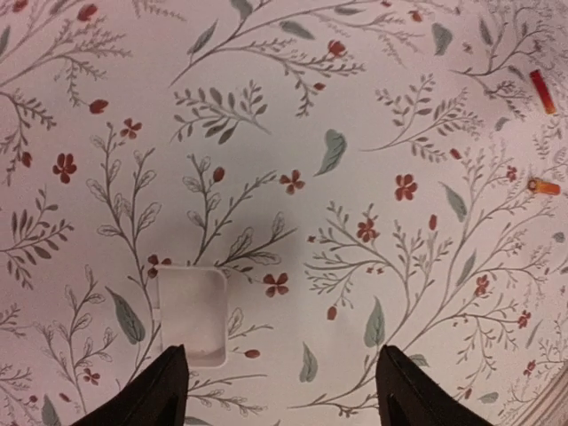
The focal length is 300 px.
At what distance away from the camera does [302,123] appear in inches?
6.30

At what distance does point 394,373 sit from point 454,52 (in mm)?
215

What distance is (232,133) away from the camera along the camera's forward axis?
15.4cm

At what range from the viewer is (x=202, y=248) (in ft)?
0.50

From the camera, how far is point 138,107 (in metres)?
0.15

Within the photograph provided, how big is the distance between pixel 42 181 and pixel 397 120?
214mm

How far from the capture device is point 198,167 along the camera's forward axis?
152mm

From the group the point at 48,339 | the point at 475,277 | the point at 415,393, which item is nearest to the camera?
the point at 415,393

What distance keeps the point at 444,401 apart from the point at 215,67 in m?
0.18

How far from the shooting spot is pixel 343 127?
6.44 inches

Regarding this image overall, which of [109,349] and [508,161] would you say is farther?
[508,161]

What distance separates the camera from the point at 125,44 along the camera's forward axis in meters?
0.15

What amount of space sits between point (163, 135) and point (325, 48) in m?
0.11

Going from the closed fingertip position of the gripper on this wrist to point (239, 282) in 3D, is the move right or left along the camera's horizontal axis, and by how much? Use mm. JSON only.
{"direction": "left", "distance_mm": 22}

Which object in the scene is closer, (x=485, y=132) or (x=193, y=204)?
(x=193, y=204)

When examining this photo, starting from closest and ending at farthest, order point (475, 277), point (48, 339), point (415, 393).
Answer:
point (415, 393) → point (48, 339) → point (475, 277)

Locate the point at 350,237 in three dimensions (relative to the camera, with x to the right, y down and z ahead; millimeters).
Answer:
(38, 16, 163)

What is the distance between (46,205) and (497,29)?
1.201ft

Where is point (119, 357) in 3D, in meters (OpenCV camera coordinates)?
(-0.093, 0.085, 0.142)

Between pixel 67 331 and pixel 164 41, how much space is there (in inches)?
7.07

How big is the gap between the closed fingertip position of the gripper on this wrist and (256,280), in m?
0.07

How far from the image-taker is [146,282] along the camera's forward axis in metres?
0.15

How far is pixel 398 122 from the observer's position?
0.17 m

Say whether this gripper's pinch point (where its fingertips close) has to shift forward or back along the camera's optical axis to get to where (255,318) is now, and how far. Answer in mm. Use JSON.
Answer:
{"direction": "forward", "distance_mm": 62}

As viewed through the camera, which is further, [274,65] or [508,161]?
[508,161]

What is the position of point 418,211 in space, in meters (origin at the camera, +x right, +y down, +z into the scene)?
(0.082, 0.002, 0.170)

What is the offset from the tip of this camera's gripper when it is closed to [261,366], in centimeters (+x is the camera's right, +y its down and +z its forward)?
(-1.2, 3.6, 6.1)
